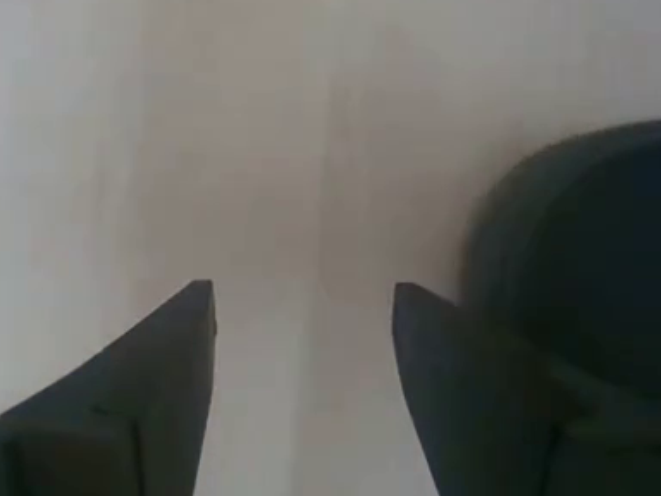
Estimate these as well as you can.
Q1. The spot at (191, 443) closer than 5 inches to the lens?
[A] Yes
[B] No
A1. A

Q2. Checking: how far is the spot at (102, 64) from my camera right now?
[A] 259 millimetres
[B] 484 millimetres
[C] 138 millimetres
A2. C

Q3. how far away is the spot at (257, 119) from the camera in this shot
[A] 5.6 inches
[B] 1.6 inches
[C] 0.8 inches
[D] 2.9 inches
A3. A

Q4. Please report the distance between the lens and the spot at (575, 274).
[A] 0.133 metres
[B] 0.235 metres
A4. A

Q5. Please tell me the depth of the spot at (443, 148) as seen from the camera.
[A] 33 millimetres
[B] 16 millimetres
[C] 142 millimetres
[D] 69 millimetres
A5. C

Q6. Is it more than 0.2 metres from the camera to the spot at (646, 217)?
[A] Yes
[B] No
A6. B

